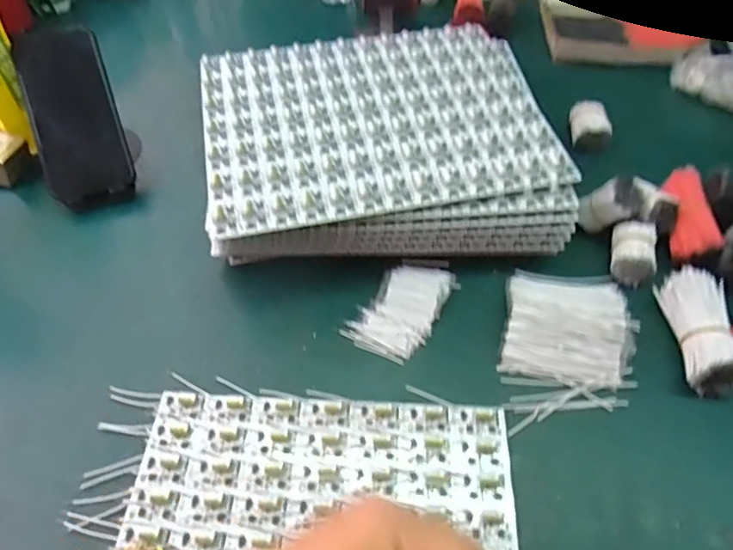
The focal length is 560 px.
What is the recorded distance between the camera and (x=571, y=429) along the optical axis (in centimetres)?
38.6

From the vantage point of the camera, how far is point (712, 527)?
13.49 inches

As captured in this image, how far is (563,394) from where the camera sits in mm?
400

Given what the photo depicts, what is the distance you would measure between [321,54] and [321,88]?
6.0cm

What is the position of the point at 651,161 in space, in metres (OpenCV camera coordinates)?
(0.314, -0.125, 0.614)

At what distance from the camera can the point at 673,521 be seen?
345mm

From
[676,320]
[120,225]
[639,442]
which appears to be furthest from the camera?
[120,225]

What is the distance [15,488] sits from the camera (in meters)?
0.37

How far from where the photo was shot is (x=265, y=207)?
424mm

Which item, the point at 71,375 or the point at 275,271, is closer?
the point at 71,375

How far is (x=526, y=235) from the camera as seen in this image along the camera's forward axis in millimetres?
456

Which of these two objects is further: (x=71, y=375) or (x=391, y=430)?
(x=71, y=375)

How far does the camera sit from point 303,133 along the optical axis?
477 mm

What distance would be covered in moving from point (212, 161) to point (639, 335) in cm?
36.6

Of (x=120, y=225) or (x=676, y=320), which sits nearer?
(x=676, y=320)

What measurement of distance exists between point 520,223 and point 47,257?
42.6 cm

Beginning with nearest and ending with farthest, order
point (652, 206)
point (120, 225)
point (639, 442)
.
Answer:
point (639, 442)
point (652, 206)
point (120, 225)

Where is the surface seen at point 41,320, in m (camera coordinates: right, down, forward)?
(-0.275, 0.038, 0.472)

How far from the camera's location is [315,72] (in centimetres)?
53.4

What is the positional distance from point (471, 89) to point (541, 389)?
280 mm

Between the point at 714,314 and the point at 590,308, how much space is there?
0.278 feet

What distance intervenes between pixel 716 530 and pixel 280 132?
42.3cm

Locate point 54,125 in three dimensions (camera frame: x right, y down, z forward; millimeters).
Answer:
(-295, -142, 527)
